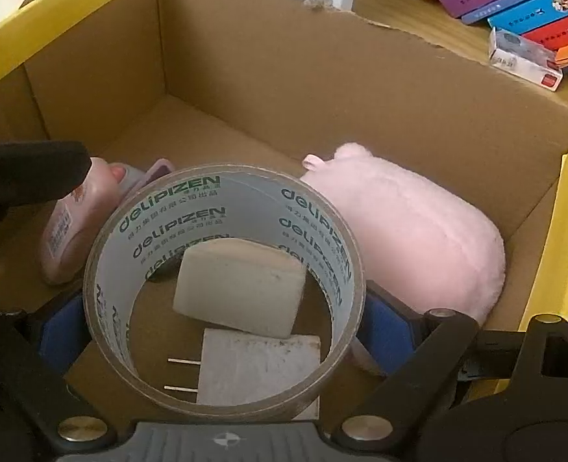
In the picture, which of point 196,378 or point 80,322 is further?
point 196,378

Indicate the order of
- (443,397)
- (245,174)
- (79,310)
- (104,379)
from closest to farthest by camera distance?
(443,397) → (79,310) → (245,174) → (104,379)

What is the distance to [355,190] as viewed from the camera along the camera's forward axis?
20.4 centimetres

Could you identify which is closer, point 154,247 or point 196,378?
point 154,247

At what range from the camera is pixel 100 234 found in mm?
127

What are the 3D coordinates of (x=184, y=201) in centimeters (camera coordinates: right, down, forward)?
(-3.1, -0.9, 15.1)

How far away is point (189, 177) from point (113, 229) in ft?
0.10

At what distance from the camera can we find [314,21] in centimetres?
20.5

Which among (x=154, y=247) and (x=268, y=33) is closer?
(x=154, y=247)

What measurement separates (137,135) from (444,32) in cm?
22.5

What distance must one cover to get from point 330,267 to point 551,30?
270mm

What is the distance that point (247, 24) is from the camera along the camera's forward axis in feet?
0.74

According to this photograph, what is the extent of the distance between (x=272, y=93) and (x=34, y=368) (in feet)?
0.69

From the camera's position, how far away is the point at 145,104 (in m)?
0.29

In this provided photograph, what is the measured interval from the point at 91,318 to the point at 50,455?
6.4 centimetres

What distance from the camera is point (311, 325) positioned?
223 mm

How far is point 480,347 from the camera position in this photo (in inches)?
3.56

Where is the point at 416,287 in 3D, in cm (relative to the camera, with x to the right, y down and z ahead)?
(5.1, 2.2, 18.2)

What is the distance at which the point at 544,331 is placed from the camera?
3.36 inches

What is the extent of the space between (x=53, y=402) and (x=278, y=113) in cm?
22.5

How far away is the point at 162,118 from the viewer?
0.30 m

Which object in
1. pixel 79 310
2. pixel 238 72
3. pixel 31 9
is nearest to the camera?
pixel 79 310

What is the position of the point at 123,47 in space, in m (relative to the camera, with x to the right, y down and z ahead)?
(-0.087, -0.100, 0.242)
